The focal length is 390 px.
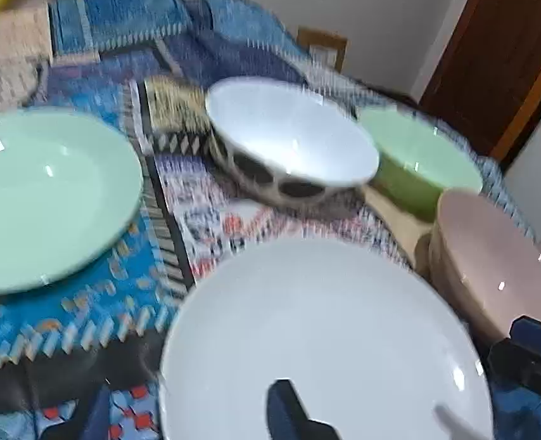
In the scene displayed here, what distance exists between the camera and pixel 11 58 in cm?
53.7

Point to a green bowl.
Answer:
(424, 168)

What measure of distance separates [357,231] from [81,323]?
20.7 cm

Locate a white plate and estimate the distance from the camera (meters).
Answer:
(323, 364), 0.200 meters

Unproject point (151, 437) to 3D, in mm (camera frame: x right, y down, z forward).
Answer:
(-53, 99, 153)

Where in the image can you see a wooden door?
(532,3)

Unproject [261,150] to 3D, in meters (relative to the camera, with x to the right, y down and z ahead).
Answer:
(-0.007, -0.062, 0.345)

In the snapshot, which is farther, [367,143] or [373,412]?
[367,143]

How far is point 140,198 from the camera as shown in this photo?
0.250 m

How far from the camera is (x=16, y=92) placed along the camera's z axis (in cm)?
43.5

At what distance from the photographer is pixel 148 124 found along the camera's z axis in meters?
0.310

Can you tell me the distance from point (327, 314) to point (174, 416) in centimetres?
11.0

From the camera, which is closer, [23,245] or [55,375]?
[55,375]

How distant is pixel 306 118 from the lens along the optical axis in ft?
1.188

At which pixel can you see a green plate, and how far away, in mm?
[18,209], 227 mm

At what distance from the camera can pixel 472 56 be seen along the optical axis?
6.241 ft

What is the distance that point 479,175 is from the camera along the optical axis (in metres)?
0.380

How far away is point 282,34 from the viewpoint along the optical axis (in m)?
0.789

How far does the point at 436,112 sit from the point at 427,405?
7.778 feet

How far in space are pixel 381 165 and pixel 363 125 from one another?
0.057m

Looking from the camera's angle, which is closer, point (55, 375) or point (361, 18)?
point (55, 375)
